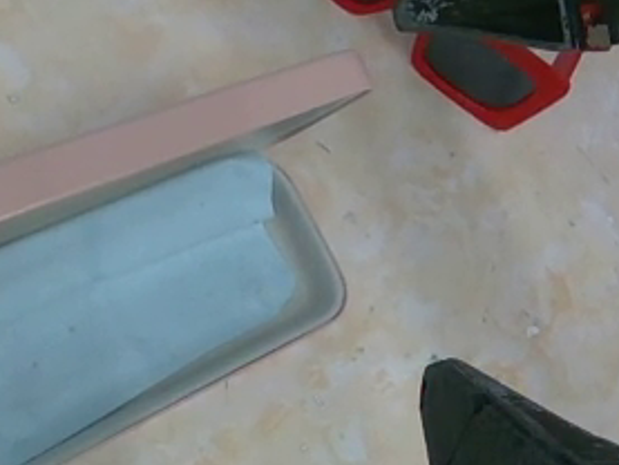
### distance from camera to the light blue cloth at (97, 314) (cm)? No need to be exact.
Around 29 cm

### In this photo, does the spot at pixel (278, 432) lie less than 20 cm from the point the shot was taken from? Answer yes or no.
No

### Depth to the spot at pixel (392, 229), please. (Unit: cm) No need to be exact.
Around 37 cm

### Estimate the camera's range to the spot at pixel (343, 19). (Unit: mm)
Around 399 mm

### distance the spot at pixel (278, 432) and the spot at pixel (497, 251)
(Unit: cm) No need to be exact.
Around 14 cm

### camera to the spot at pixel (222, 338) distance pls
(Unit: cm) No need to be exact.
Around 31 cm

